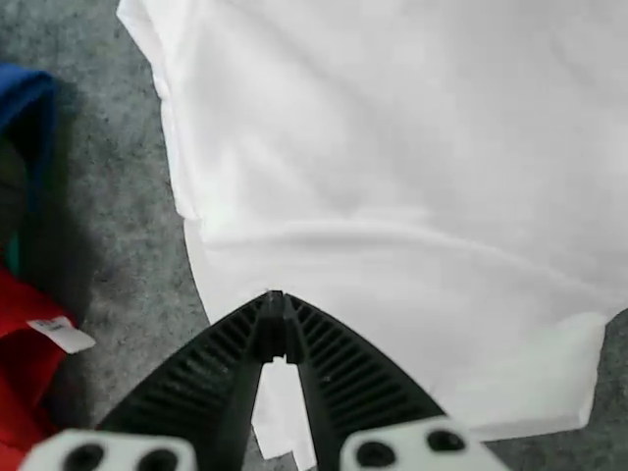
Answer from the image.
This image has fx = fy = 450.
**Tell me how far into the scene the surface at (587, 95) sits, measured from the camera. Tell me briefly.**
The depth of the surface at (587, 95) is 0.152 m.

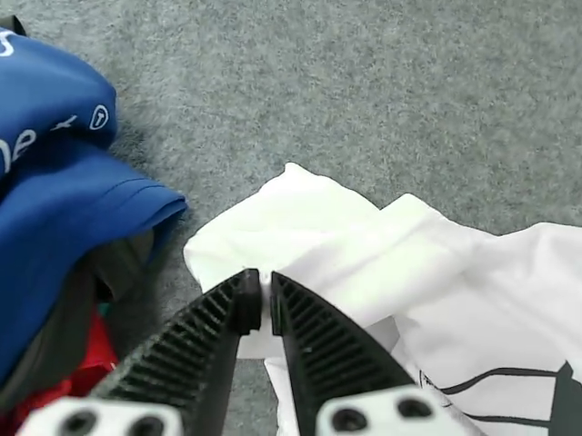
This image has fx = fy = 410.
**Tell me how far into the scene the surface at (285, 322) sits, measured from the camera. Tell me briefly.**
The depth of the surface at (285, 322) is 0.111 m.

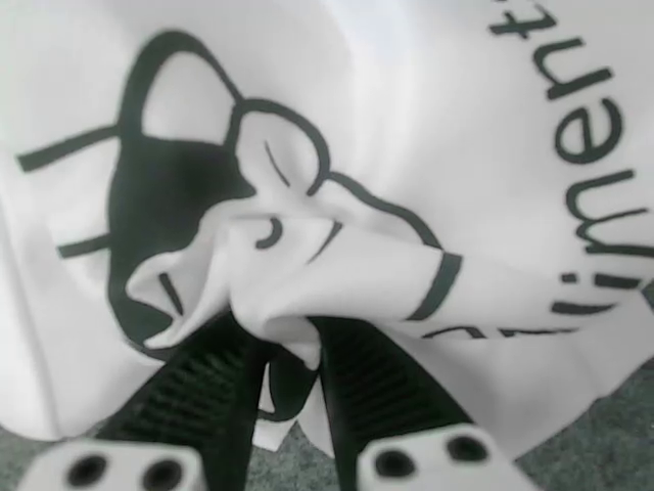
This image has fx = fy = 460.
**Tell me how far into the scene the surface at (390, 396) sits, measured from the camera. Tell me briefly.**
The depth of the surface at (390, 396) is 0.089 m.

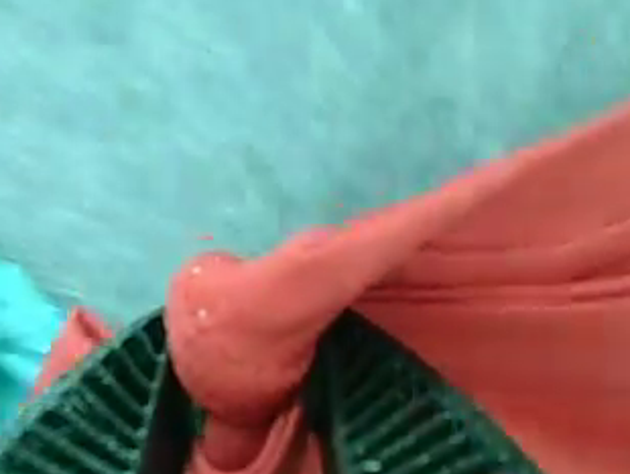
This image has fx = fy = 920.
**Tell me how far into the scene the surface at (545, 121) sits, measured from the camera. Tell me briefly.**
The depth of the surface at (545, 121) is 0.233 m.

